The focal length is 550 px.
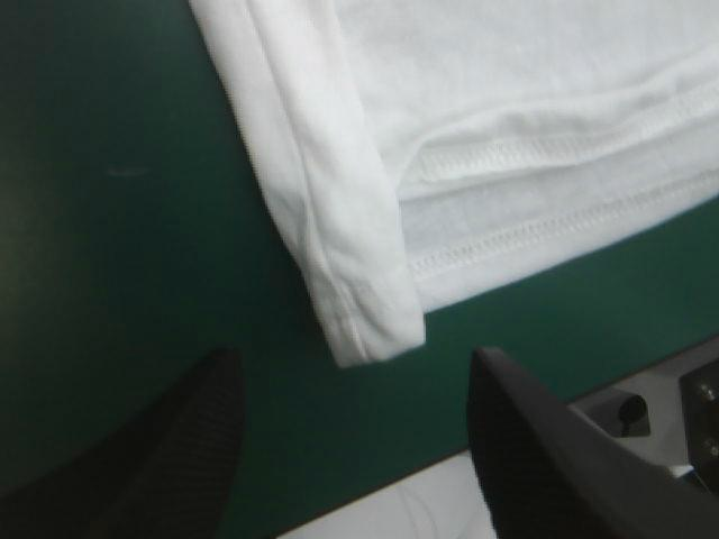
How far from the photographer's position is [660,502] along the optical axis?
0.215 ft

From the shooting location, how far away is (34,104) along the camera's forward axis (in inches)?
5.00

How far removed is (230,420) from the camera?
0.108 meters

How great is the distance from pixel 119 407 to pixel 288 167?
0.081 metres

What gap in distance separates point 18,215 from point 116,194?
2.2 centimetres

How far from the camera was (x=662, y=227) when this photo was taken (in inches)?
7.26

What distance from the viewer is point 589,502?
2.59 inches

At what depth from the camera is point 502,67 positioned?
15.4 cm

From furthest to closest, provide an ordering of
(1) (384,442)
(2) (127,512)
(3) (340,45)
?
(1) (384,442) > (3) (340,45) > (2) (127,512)

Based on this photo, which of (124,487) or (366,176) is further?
(366,176)

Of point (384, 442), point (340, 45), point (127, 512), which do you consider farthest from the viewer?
point (384, 442)

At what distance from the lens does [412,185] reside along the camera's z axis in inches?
6.12

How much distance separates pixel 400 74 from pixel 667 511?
4.51 inches

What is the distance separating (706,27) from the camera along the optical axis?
0.550ft

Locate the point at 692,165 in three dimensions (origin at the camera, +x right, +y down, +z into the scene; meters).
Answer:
(0.109, -0.025, 0.181)

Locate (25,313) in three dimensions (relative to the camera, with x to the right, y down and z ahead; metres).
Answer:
(-0.082, 0.018, 0.141)

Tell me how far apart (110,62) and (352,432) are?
126 mm

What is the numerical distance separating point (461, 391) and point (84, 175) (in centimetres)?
12.9

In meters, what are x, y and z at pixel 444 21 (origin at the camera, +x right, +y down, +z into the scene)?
(0.023, -0.057, 0.145)

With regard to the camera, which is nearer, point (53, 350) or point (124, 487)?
point (124, 487)

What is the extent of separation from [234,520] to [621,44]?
0.185 m

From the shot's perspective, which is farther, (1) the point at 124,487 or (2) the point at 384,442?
(2) the point at 384,442

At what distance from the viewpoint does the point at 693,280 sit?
196mm
